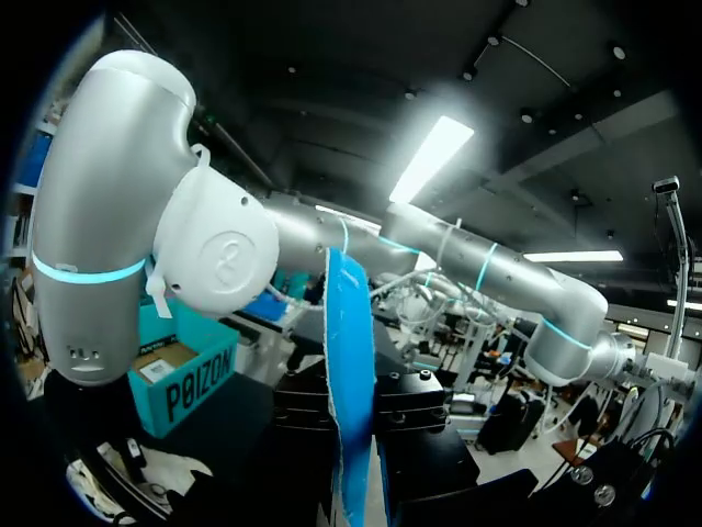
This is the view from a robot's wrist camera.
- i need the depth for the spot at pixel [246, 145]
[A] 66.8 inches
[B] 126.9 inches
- [B]
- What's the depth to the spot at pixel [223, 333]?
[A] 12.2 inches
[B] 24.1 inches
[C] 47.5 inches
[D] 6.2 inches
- [B]
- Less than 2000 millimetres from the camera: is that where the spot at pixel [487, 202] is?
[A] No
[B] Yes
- [A]
